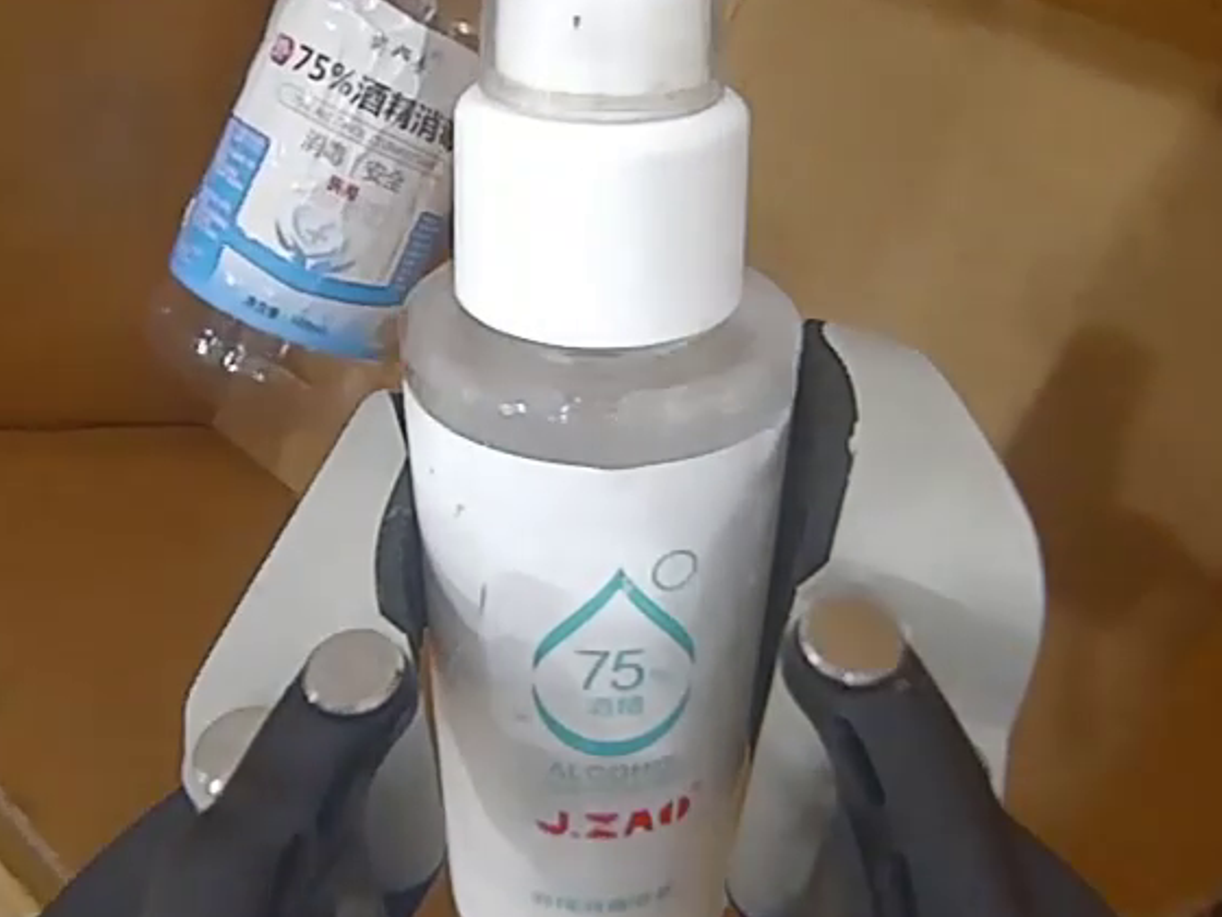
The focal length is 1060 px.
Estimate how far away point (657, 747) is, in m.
0.115
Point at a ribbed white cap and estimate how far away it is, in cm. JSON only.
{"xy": [590, 230], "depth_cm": 9.4}
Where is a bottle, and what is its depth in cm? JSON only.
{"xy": [598, 365], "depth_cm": 9.9}
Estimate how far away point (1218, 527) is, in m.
0.231
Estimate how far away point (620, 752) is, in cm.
11.4
